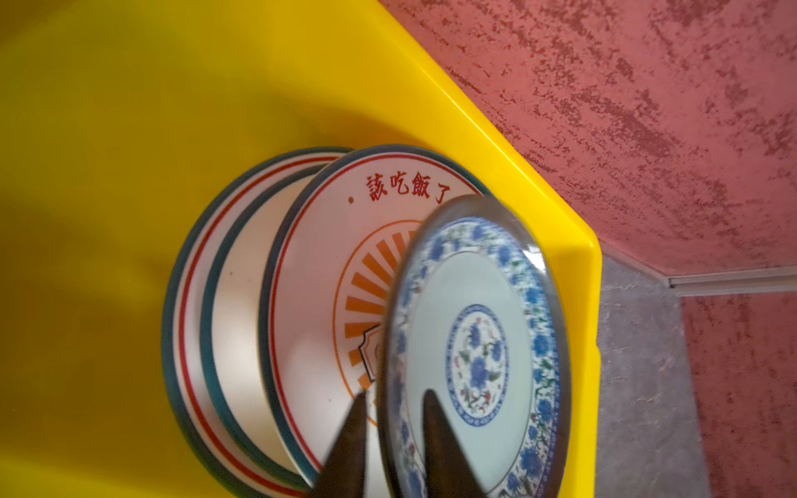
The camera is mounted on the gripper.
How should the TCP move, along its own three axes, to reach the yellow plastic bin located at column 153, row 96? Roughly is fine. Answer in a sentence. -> The TCP reaches the yellow plastic bin after a tool-frame translation of 14 centimetres left, 9 centimetres up and 12 centimetres forward.
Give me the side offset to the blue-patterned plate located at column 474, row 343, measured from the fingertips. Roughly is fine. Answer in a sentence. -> The sideways correction needed to align the end effector with the blue-patterned plate located at column 474, row 343 is 4 centimetres right.
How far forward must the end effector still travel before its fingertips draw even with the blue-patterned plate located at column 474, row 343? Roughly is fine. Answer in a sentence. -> The forward offset of the blue-patterned plate located at column 474, row 343 from the gripper's fingertips along the tool axis is 5 centimetres.
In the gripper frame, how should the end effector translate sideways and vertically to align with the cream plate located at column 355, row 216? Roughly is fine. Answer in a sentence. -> The alignment correction needed for the cream plate located at column 355, row 216 in the tool frame is 2 centimetres left and 4 centimetres up.
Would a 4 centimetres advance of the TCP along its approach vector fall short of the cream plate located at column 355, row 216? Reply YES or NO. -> YES
